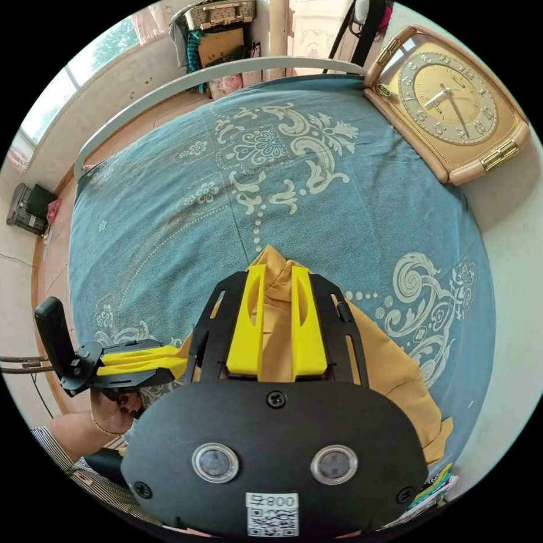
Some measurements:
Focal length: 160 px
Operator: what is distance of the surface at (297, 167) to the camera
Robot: 27.3 cm
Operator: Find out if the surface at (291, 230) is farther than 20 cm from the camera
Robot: yep
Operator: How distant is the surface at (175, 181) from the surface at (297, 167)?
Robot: 24.5 cm
